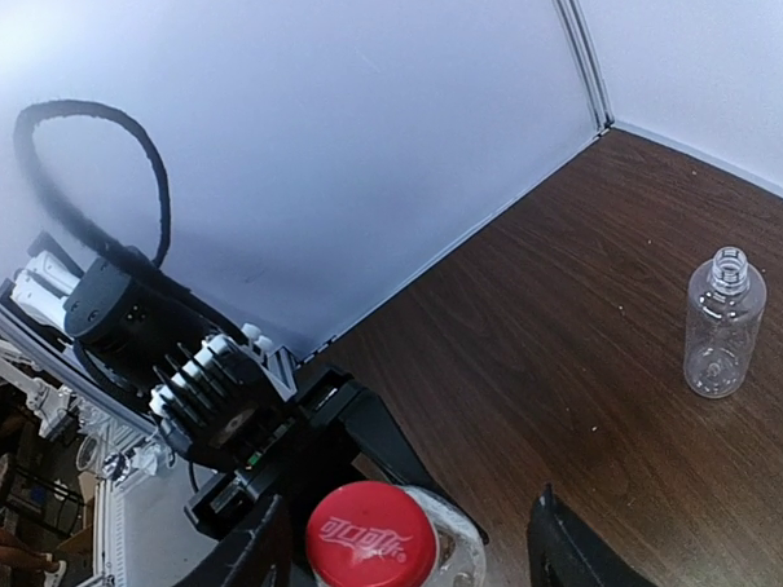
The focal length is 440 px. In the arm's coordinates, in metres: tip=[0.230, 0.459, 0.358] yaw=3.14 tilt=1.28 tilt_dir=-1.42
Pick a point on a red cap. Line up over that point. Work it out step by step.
Red cap: pixel (372, 541)
Where the gripper would land: (409, 522)
Gap right in the picture ≈ -0.006 m
Gap up in the picture ≈ -0.006 m
Picture right, in the arm's axes = (cos(yaw), sin(yaw)) = (cos(3.14), sin(3.14)) = (-1.000, 0.002)
Picture up, in the arm's axes = (-sin(yaw), cos(yaw)) = (-0.002, -1.000)
Move = gap right × picture right + gap up × picture up = -0.006 × (-1.000, 0.002) + (-0.006) × (-0.002, -1.000) = (0.006, 0.006) m
Target = tip + move = (0.230, 0.459) + (0.006, 0.006) = (0.236, 0.465) m
Distance to move = √(0.006² + 0.006²) = 0.008 m
Lined up before moving (within 0.02 m)? 0.008 < 0.02, so yes
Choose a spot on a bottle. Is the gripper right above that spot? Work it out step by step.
Bottle: pixel (727, 290)
Where the gripper would land: (409, 522)
Gap right in the picture ≈ 0.177 m
Gap up in the picture ≈ 0.161 m
Picture right, in the arm's axes = (cos(yaw), sin(yaw)) = (cos(3.14), sin(3.14)) = (-1.000, 0.002)
Picture up, in the arm's axes = (-sin(yaw), cos(yaw)) = (-0.002, -1.000)
Move = gap right × picture right + gap up × picture up = 0.177 × (-1.000, 0.002) + 0.161 × (-0.002, -1.000) = (-0.177, -0.161) m
Target = tip + move = (0.230, 0.459) + (-0.177, -0.161) = (0.053, 0.298) m
Distance to move = √((-0.177)² + (-0.161)²) = 0.239 m
Lined up (within 0.02 m)? 0.239 ≥ 0.02, so no
